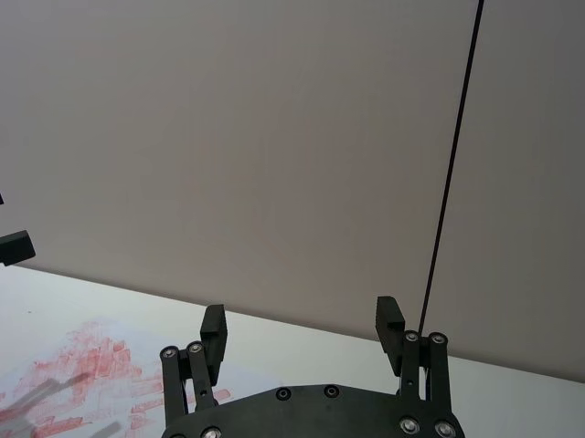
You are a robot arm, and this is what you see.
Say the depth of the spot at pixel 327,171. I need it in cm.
38.7 centimeters.

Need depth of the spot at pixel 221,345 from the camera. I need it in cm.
15.2 centimeters.

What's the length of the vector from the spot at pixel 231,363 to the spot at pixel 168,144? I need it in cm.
27.4 centimeters.

